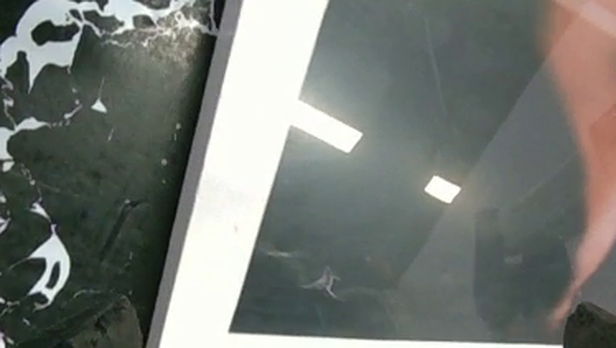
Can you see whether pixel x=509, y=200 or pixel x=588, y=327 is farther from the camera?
The more distant is pixel x=509, y=200.

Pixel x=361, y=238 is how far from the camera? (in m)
Close to 0.243 m.

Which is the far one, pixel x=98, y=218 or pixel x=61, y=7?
pixel x=98, y=218

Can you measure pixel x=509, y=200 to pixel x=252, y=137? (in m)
That's roughly 0.104 m.

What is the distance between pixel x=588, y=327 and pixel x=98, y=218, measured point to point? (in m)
Straight line: 0.149 m.

